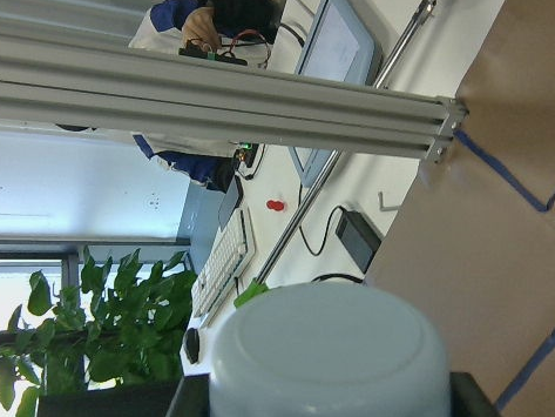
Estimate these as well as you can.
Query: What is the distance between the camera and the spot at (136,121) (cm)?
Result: approx. 44.8 centimetres
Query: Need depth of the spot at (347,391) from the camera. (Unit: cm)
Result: approx. 11.1 centimetres
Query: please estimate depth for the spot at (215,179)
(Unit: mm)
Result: approx. 1706 millimetres
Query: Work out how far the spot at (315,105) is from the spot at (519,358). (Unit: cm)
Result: approx. 29.6 centimetres
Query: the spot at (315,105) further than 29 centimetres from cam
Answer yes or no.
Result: yes
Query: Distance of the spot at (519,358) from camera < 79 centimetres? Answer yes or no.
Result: yes
